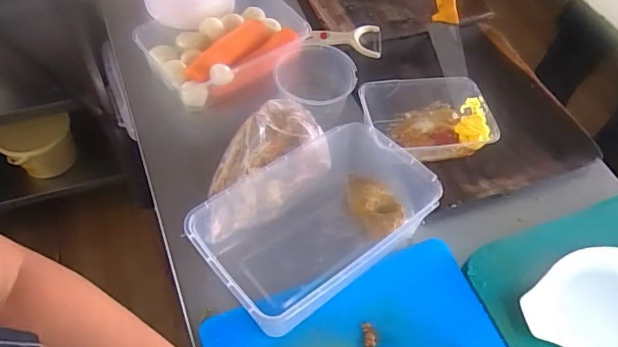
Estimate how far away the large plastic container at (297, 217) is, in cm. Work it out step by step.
Endpoints: (228, 291), (408, 152)
Real size: about 26.1 cm
Size in the image = sqrt((408 - 228)^2 + (291 - 152)^2) = 227 px
Focal length: about 490 px
Depth = focal length * real size / size in the image = 490 * 26.1 / 227 = 56.3 cm
